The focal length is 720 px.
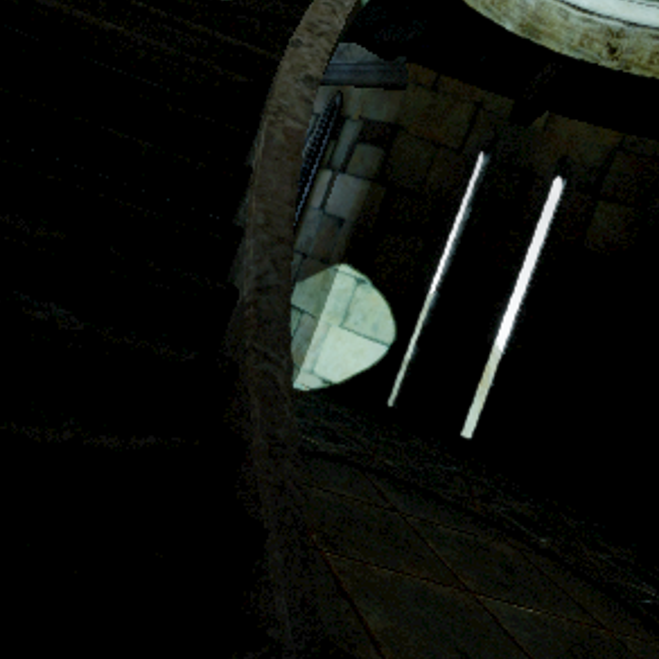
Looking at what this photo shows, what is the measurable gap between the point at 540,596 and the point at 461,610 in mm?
1013

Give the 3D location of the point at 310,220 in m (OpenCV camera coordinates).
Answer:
(-0.27, -1.48, 9.43)

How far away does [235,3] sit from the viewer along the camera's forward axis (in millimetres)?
4416

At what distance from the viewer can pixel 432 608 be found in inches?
167

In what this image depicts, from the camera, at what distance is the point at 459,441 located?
897cm

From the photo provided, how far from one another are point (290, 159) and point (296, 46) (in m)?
0.92

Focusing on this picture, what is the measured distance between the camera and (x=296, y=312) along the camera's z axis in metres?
9.23

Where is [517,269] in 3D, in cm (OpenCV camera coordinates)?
(221, -78, 888)

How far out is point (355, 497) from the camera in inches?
219

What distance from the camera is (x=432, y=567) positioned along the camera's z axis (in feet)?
15.9

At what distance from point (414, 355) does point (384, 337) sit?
1.78 ft

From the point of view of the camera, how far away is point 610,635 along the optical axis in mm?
5041

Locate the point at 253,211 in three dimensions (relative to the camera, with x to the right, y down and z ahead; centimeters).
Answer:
(-39, -61, 358)

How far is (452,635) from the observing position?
159 inches

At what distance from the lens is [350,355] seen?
29.6 ft

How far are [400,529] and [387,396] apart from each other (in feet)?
12.5
